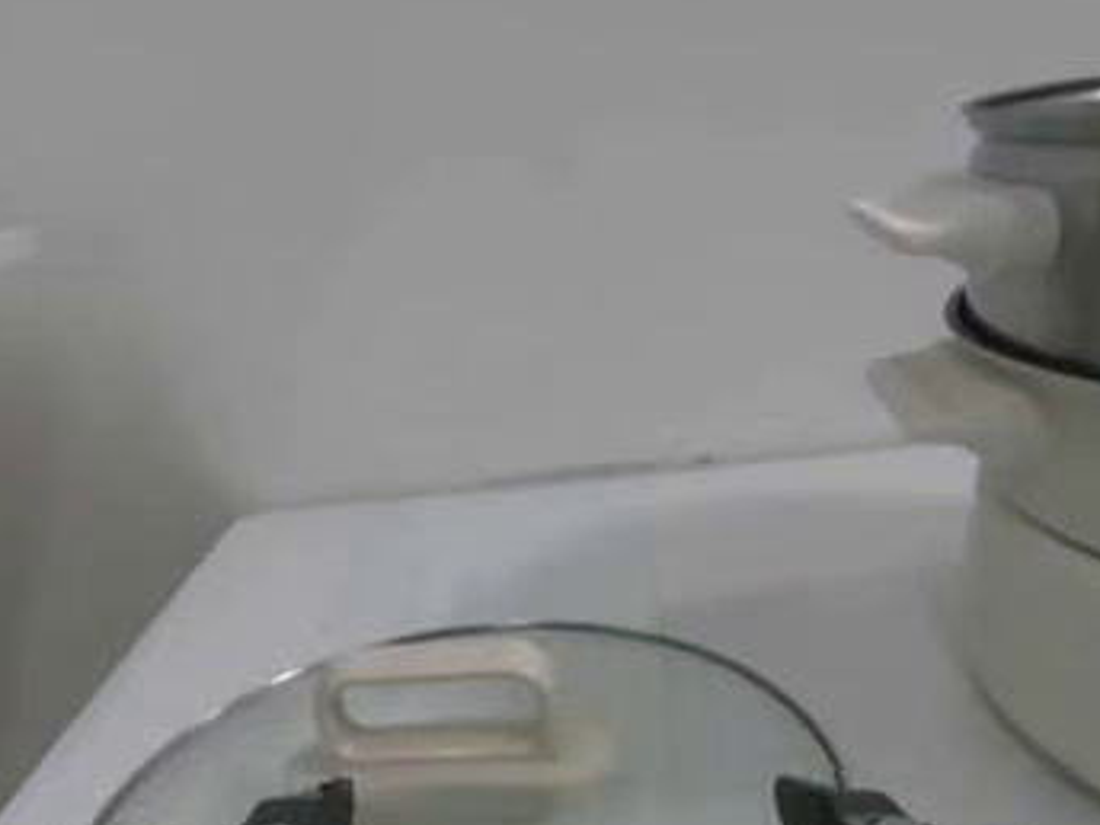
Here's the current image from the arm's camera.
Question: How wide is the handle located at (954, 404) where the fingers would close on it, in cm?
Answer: about 2.9 cm

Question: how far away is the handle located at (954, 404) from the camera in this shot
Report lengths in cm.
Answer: about 33.7 cm

